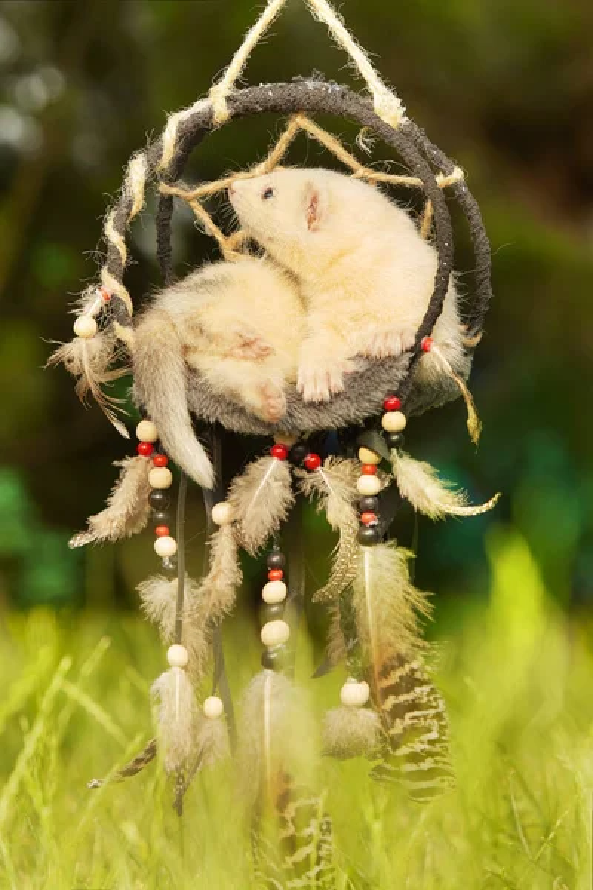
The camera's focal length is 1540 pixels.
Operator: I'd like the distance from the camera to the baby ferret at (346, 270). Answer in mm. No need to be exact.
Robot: 755
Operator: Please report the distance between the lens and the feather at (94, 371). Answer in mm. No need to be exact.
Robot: 749
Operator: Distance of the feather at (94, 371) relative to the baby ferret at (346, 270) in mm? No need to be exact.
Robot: 132
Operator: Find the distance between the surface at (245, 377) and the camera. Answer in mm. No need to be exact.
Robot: 717
